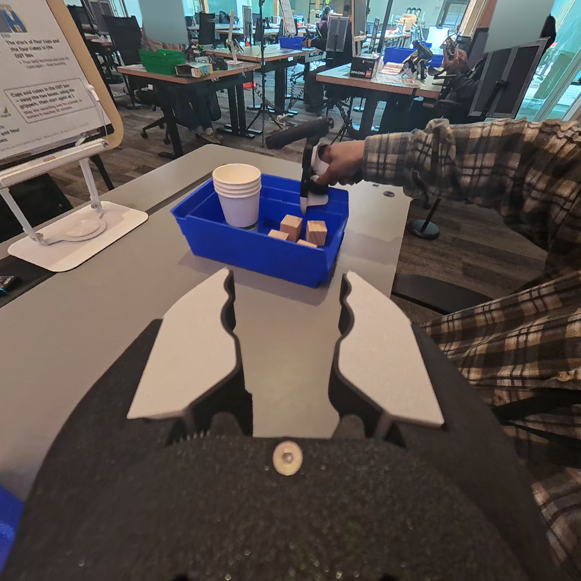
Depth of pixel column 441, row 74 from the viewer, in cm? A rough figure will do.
139 cm.

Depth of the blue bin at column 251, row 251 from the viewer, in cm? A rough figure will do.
43 cm.

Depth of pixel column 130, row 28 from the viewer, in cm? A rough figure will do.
241 cm.

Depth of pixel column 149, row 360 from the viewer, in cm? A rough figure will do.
7 cm.

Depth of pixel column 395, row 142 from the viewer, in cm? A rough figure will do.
42 cm.

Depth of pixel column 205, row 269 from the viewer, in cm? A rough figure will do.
47 cm.

